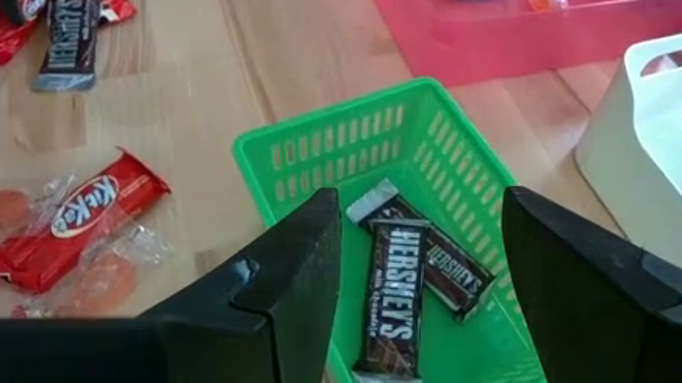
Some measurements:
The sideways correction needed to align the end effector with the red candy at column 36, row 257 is 16.7 centimetres left.
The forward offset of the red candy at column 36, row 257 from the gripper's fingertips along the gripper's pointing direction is 9.5 centimetres.
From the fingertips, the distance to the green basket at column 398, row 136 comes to 17.8 centimetres.
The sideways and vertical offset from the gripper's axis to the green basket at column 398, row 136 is 0.5 centimetres left and 4.9 centimetres down.
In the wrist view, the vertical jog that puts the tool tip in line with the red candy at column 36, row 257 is 7.7 centimetres down.
